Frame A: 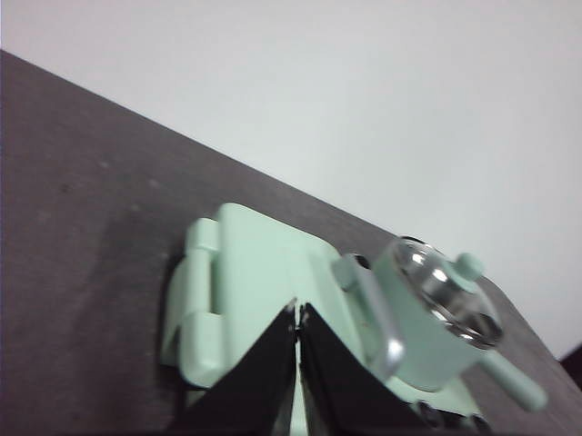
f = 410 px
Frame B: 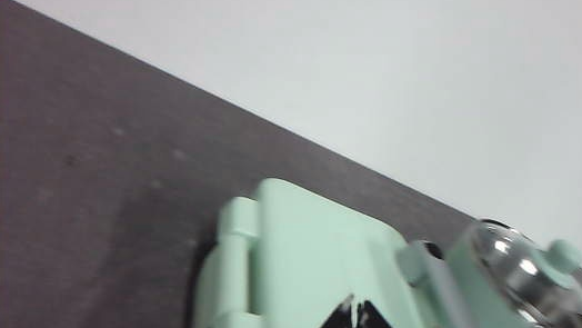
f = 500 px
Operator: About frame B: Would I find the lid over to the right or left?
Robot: right
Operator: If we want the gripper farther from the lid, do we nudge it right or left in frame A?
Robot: left
